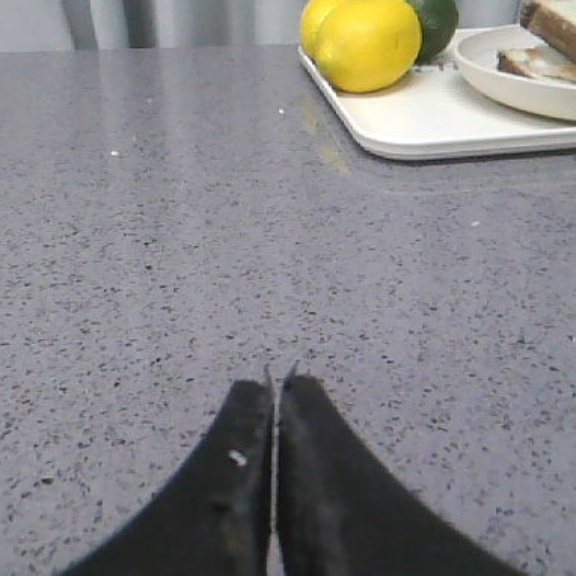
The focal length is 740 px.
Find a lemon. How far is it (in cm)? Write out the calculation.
Position in the image: (370, 38)
Edge pixels: (315, 43), (419, 43)
Apparent span = 419 - 315 = 104 px
Actual span: about 7.3 cm
Depth = focal length * actual span / apparent span = 740 * 7.3 / 104 = 51.9 cm
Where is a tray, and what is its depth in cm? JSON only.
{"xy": [430, 115], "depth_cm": 47.5}
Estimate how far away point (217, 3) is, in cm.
68.0
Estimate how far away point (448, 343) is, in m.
0.255
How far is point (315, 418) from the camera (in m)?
0.103
